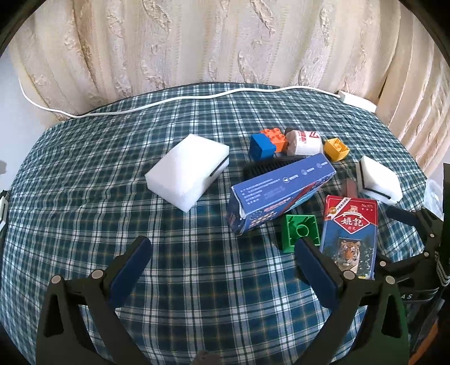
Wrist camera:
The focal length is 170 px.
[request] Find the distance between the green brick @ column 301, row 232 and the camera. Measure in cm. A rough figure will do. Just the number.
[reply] 15
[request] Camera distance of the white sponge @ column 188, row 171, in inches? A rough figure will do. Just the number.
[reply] 7
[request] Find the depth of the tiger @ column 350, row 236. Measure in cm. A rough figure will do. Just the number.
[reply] 12
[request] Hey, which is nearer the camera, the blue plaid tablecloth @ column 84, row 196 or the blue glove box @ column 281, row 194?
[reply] blue glove box
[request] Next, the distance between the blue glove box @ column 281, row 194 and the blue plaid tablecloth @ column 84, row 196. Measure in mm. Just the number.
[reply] 245
